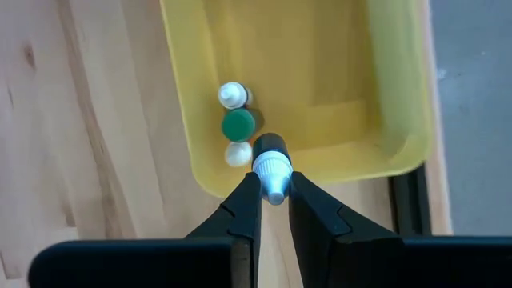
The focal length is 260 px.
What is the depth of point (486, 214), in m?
0.981
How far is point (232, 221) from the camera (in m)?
0.065
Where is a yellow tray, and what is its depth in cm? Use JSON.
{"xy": [326, 57], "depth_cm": 19.4}
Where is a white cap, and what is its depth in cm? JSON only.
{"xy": [235, 97], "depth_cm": 16.2}
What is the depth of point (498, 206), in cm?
97.3
